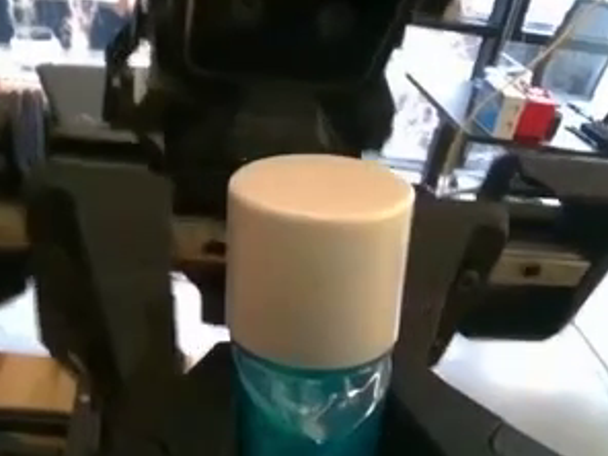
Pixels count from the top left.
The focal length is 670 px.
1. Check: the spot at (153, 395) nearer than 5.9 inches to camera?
yes
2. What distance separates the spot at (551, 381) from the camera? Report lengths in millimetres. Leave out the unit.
2553
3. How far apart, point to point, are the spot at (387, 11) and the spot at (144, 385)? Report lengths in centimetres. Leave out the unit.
9.2
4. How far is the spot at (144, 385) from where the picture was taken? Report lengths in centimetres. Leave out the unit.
12.0
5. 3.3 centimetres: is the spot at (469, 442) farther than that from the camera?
yes
